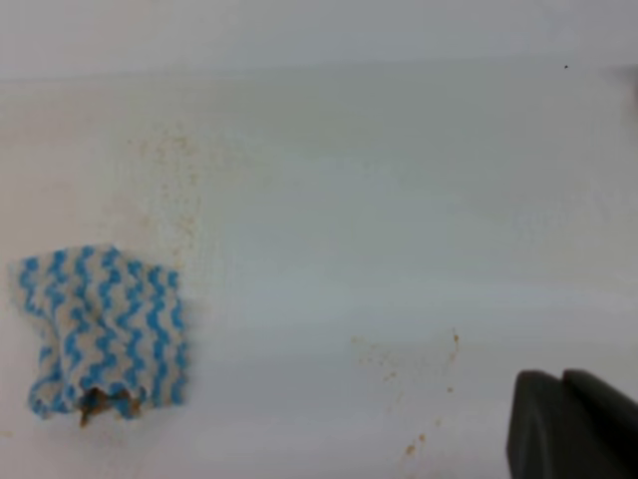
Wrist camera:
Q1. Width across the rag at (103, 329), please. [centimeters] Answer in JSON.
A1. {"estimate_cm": 7.1}

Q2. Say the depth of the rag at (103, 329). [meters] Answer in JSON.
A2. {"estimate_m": 0.292}

